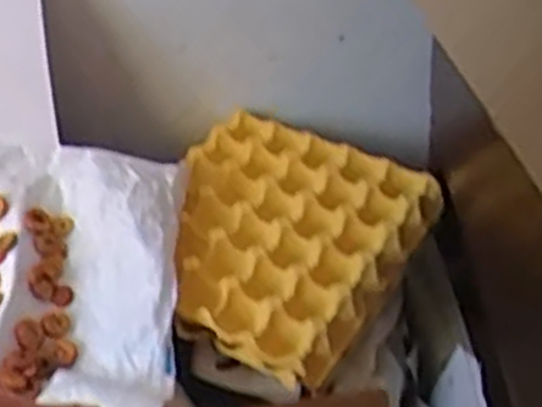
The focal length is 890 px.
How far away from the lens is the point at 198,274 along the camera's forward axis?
2.906 ft

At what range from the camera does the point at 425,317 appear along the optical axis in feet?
3.361

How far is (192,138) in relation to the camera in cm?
105.1

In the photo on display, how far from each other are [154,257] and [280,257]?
145 mm

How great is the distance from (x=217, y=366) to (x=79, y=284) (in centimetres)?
16.0

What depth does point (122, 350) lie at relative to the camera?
0.806 m

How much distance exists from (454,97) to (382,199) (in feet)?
0.458

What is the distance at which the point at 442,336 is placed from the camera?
100.7 cm

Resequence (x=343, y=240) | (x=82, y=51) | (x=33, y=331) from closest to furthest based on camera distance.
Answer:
(x=33, y=331)
(x=343, y=240)
(x=82, y=51)

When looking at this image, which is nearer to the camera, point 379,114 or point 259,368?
point 259,368

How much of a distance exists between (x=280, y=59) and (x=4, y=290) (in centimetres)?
38.6

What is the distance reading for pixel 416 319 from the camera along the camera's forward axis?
103.5 cm

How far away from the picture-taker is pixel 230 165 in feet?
3.243

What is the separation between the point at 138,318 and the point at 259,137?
28.8 centimetres

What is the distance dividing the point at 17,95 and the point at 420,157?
18.24 inches

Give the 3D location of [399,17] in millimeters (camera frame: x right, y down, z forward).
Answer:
(129, -186, 895)

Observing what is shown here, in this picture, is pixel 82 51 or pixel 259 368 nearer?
pixel 259 368

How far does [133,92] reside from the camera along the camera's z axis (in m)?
1.047

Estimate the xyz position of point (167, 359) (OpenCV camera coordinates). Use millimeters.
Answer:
(-94, 142, 804)

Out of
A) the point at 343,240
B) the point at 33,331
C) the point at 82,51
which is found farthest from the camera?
the point at 82,51

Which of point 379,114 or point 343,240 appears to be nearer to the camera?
point 343,240

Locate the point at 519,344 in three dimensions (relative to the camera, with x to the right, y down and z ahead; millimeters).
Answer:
(244, 138, 880)

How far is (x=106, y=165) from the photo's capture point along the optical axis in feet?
3.020
